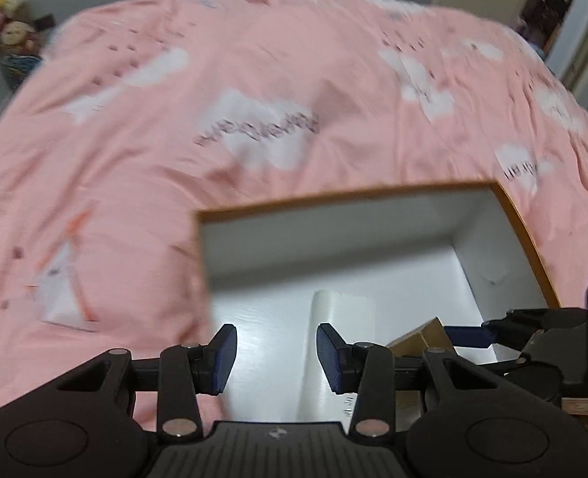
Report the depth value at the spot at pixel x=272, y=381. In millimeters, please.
273mm, roughly.
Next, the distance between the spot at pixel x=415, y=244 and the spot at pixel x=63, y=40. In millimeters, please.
Roughly 843mm.
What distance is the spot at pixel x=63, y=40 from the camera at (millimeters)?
Estimated at 518mm.
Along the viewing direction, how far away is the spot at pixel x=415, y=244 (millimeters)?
About 369mm from the camera.
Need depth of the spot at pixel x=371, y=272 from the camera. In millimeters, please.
The camera is 346mm from the spot at pixel x=371, y=272.
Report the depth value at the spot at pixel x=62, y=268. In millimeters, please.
Its depth is about 239mm.
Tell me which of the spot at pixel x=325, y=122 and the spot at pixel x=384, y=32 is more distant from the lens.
The spot at pixel x=384, y=32 is the farther one.
